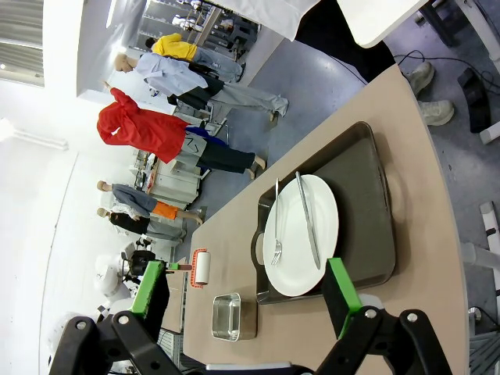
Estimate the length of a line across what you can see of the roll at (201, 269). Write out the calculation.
Physical span ≈ 10.7 cm
Opposite edges: (201, 285), (203, 252)
Span in the image = sqrt((203 - 201)^2 + (285 - 252)^2) = 33 px
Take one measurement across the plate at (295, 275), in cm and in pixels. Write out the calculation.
Physical span ≈ 25.2 cm
Opposite edges: (286, 294), (315, 176)
Span in the image = sqrt((315 - 286)^2 + (294 - 176)^2) = 122 px
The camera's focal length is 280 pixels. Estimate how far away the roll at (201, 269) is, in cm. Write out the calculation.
Depth = focal length * physical span / span in the image = 280 * 10.7 / 33 = 90.8 cm
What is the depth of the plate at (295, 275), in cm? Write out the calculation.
Depth = focal length * physical span / span in the image = 280 * 25.2 / 122 = 57.8 cm
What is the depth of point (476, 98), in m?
0.902
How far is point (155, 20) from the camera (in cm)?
476.4
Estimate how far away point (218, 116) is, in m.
4.333
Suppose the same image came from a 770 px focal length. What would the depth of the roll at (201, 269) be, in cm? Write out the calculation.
Depth = focal length * physical span / span in the image = 770 * 10.7 / 33 = 249.7 cm
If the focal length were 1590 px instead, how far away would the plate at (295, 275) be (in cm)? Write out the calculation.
Depth = focal length * physical span / span in the image = 1590 * 25.2 / 122 = 328.4 cm
